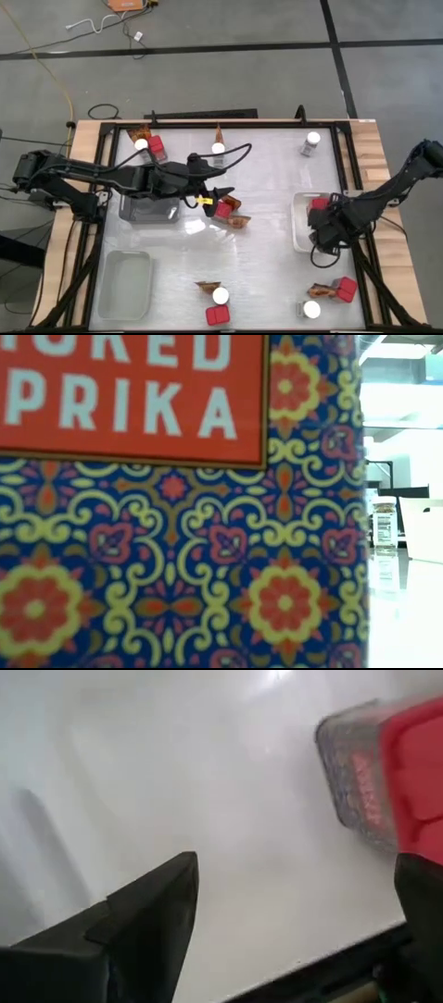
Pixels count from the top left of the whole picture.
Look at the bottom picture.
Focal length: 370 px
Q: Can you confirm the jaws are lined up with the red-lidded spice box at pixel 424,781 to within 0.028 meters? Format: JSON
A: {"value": false}
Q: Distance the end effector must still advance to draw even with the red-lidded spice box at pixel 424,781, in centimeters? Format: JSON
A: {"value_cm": 3.0}
